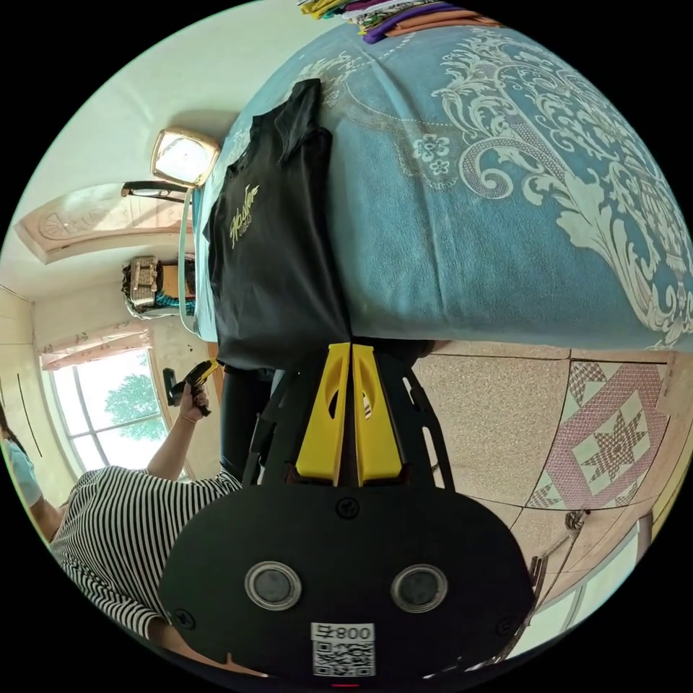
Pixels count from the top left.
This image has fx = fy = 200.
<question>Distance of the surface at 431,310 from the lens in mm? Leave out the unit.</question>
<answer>143</answer>
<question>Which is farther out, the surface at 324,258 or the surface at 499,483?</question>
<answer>surface at 499,483</answer>
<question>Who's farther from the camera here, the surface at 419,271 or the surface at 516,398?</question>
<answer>surface at 516,398</answer>
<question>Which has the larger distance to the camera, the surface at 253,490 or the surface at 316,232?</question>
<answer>surface at 316,232</answer>
